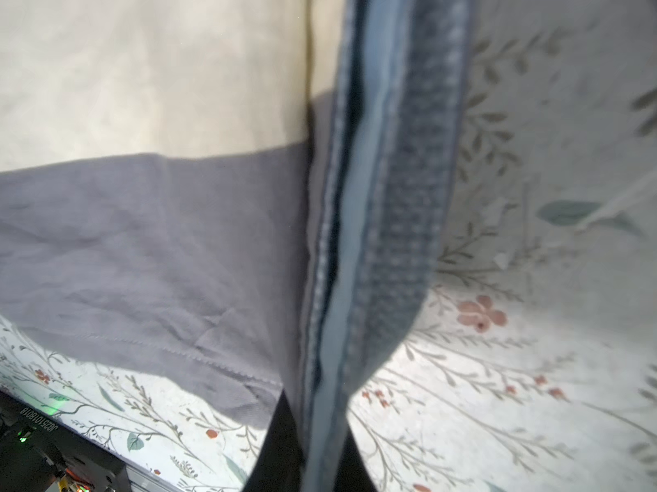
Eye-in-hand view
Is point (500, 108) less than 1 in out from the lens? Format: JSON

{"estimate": false}

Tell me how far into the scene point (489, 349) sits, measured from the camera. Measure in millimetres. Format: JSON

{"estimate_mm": 100}

